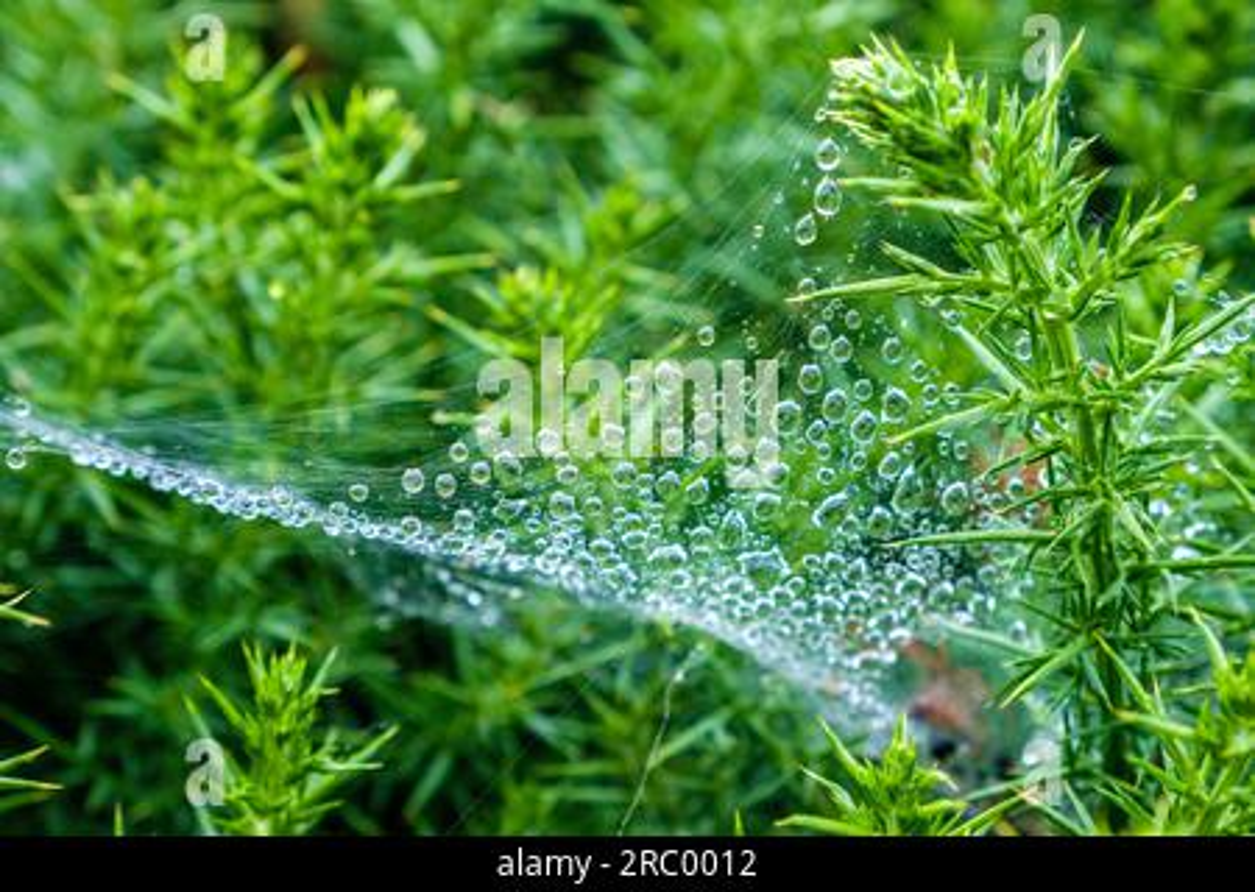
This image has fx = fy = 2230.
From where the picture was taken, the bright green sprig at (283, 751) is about twenty-seven centimetres away.
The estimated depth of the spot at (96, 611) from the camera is thirty-five centimetres.
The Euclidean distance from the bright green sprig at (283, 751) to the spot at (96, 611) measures nine centimetres.
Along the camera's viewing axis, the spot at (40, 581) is thirty-five centimetres out.
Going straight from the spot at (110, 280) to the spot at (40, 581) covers five centimetres.
